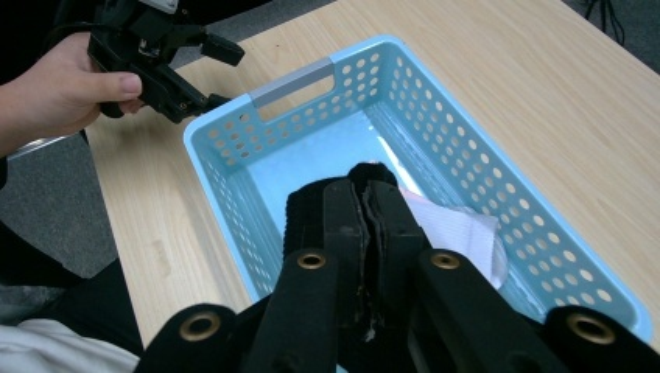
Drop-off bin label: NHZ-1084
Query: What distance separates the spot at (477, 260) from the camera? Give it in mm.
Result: Its depth is about 274 mm.
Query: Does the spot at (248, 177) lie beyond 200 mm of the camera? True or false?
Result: true
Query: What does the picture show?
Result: A black gripper holds dark fabric over a light blue plastic basket on a wooden table, with a person's hand on another black device nearby.
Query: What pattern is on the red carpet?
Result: The carpet is grey, not red, and looks plain.
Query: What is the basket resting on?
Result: A light wood table
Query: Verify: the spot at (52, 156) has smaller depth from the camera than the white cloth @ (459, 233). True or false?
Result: false
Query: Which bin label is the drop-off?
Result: NHZ-1084
